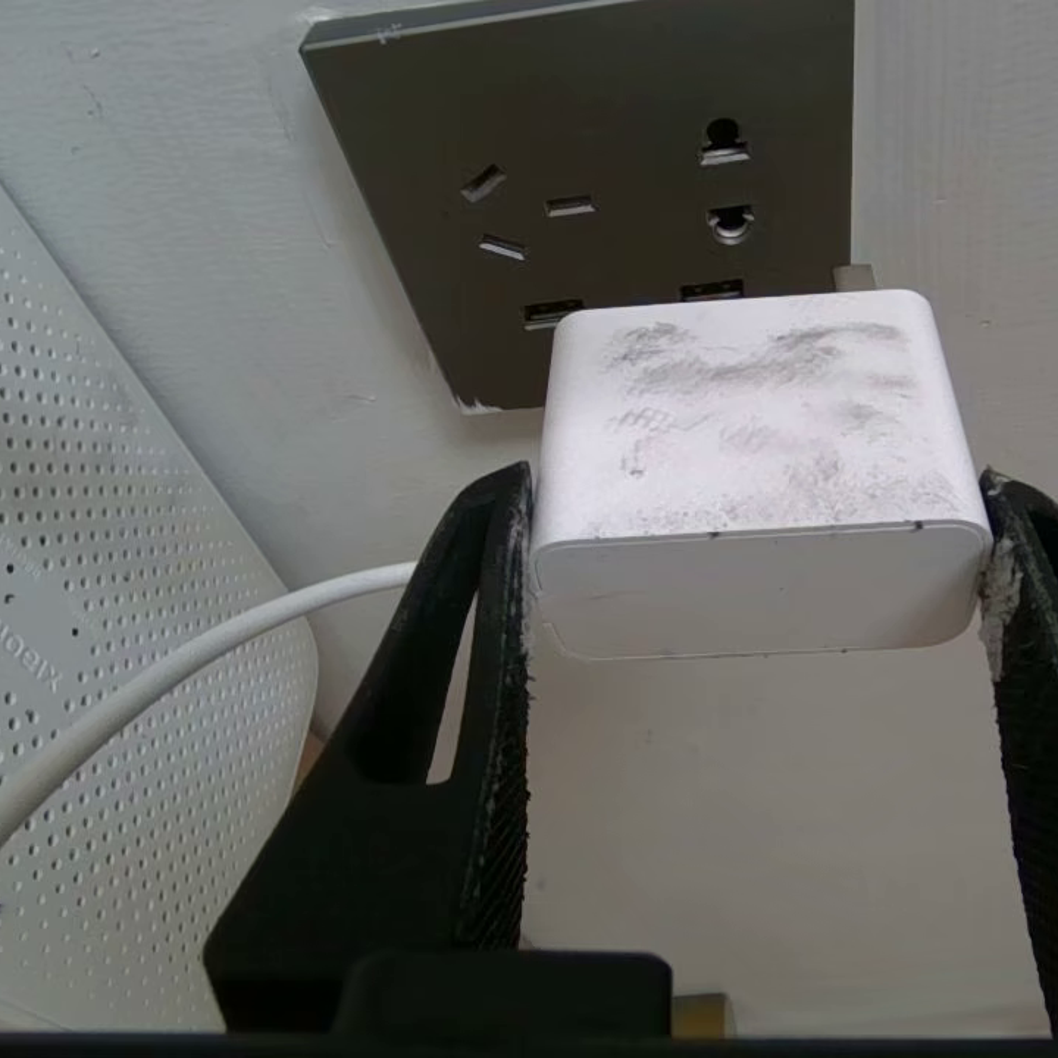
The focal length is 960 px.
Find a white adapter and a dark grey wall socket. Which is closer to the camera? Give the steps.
White adapter: at (760, 509), depth ≈ 11.7 cm
Dark grey wall socket: at (603, 149), depth ≈ 15.0 cm
Comparison: 11.7 < 15.0
Closer: white adapter
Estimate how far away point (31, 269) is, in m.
0.17
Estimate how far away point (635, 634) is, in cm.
13.0
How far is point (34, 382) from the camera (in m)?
0.18
